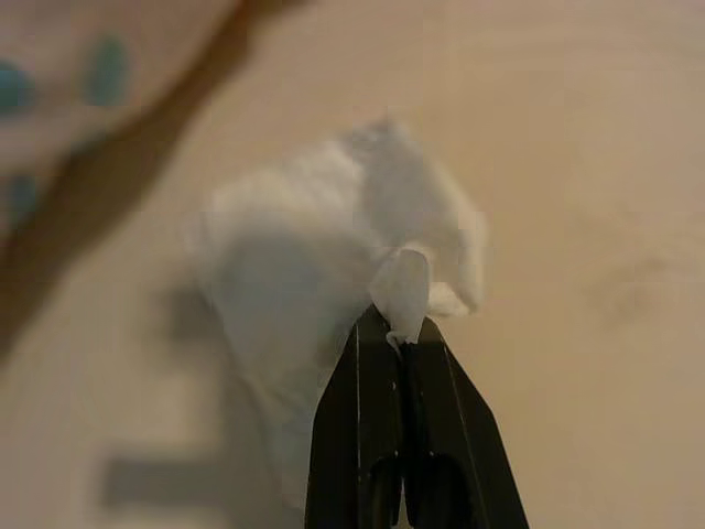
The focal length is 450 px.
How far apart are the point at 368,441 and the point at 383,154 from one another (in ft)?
0.259

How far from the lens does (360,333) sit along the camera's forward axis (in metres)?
0.084

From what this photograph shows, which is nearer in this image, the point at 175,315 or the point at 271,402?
the point at 271,402

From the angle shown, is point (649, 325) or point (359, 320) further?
point (649, 325)

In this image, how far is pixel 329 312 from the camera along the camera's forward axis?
4.33 inches

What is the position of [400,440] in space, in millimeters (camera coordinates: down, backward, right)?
(27, -67, 7)

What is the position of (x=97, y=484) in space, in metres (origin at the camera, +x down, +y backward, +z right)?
(0.059, -0.118, -0.067)

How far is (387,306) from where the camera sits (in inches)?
3.56

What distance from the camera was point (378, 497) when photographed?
6.4 centimetres

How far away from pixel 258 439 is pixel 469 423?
0.210ft

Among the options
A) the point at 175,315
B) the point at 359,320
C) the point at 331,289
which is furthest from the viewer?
the point at 175,315

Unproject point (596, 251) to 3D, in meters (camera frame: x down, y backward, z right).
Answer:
(-0.002, -0.137, 0.075)

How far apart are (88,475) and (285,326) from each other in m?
0.066

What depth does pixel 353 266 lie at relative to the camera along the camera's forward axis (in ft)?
0.372

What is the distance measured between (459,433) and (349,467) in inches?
0.67

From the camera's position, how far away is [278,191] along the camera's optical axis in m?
0.134

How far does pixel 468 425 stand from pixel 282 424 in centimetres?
5.4

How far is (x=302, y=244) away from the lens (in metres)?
0.124

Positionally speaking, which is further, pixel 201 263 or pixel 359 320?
pixel 201 263

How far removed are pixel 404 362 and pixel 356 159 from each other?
0.231 ft

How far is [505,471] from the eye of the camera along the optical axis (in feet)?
0.208

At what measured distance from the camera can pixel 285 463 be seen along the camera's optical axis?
4.20 inches

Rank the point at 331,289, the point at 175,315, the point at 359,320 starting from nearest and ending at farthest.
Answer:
the point at 359,320 → the point at 331,289 → the point at 175,315
